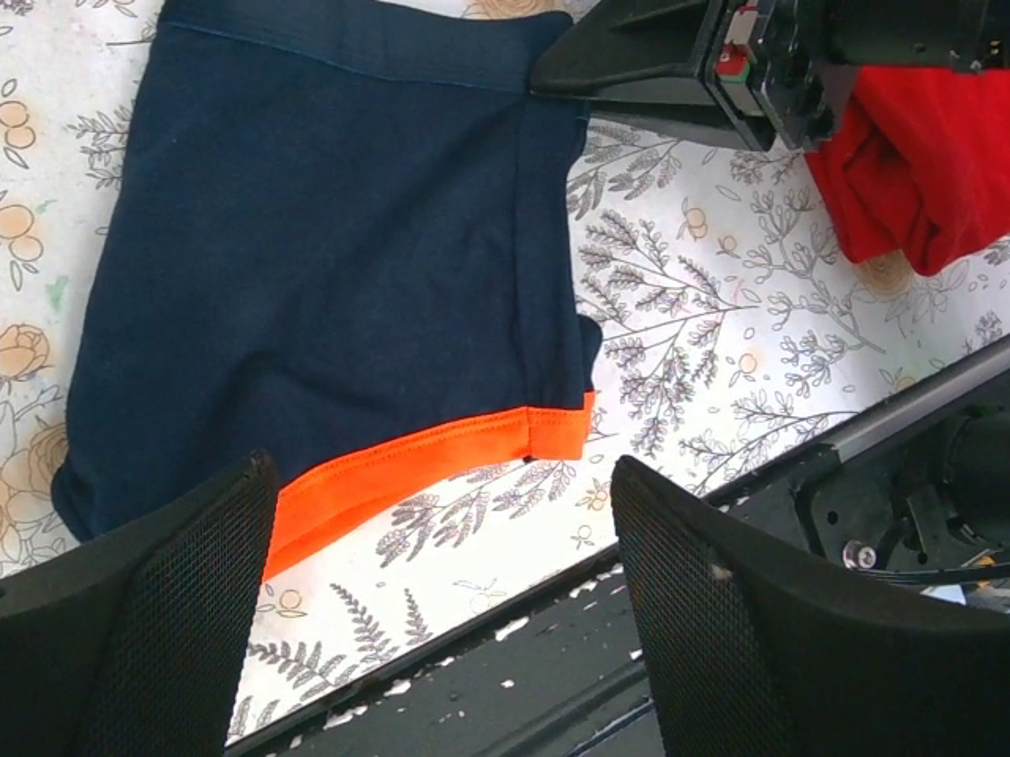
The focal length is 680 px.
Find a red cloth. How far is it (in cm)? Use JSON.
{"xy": [961, 153], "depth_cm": 29.2}
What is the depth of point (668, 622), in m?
0.112
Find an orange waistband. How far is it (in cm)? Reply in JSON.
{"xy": [362, 481], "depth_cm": 24.1}
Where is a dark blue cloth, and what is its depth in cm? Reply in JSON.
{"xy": [329, 311], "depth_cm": 23.6}
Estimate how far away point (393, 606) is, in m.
0.258
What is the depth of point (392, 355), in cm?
24.4
